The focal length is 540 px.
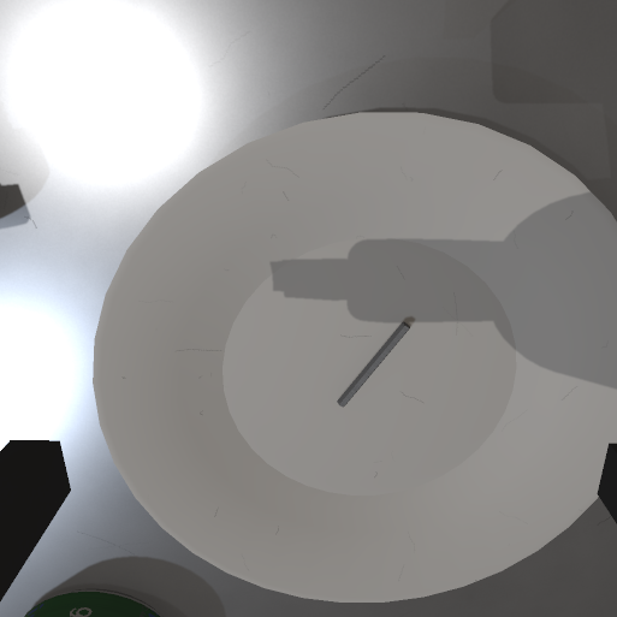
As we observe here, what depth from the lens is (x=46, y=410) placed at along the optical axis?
23.8cm

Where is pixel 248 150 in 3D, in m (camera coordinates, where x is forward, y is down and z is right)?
(0.173, -0.051, -0.019)

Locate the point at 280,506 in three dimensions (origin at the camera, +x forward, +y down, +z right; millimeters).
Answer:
(248, 90, -13)

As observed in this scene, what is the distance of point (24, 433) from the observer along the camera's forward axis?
0.795 feet

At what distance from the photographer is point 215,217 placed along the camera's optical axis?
0.187 meters

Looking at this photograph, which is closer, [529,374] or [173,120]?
[173,120]

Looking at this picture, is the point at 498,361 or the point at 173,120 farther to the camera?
the point at 498,361

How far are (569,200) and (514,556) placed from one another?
0.159 metres

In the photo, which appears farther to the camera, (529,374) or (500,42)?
(529,374)

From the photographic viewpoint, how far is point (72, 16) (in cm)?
17.8

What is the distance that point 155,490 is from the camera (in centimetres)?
22.9

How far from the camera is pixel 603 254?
0.189 m

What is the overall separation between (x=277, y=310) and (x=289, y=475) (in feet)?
0.267

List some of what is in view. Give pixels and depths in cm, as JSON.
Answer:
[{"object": "plate", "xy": [312, 307], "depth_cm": 21.4}]

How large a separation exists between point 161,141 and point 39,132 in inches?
1.70

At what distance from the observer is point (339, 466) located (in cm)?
24.5

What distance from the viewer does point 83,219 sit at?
0.671ft

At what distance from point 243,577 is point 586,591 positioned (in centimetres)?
18.0
